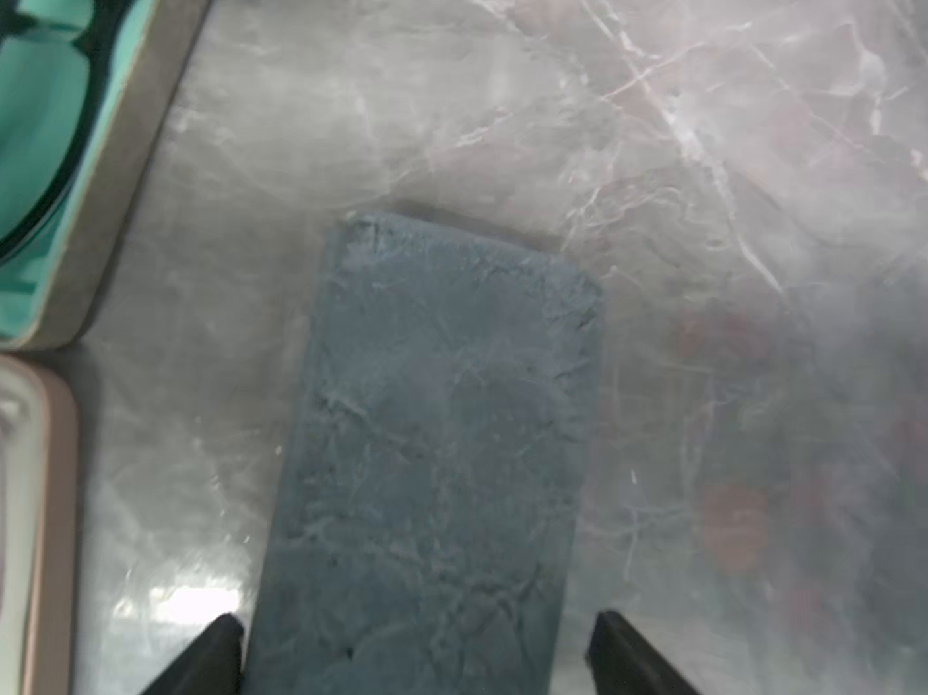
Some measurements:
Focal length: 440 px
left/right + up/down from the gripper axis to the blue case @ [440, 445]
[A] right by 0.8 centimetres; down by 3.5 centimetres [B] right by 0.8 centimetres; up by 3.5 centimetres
B
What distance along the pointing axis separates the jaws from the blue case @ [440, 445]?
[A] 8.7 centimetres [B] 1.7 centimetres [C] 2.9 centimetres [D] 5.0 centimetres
B
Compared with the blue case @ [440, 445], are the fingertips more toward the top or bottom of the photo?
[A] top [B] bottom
B
